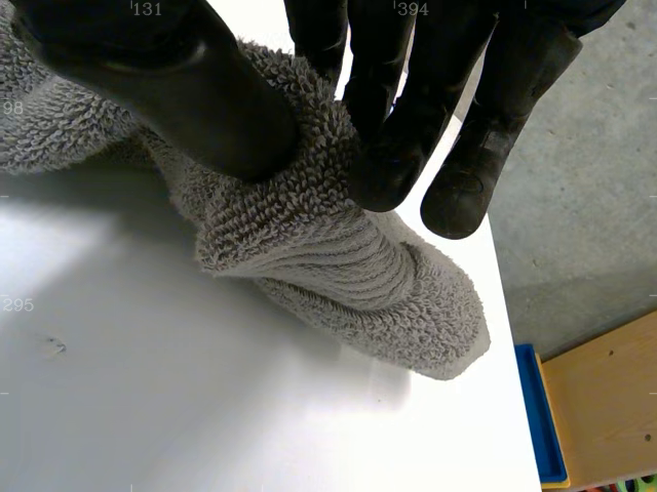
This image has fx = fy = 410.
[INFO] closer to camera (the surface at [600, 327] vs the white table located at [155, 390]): the white table located at [155, 390]
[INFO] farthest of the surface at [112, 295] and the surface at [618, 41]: the surface at [618, 41]
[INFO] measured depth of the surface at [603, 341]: 88.3 centimeters
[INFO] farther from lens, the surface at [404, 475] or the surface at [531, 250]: the surface at [531, 250]
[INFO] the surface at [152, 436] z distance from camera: 14.3 centimeters
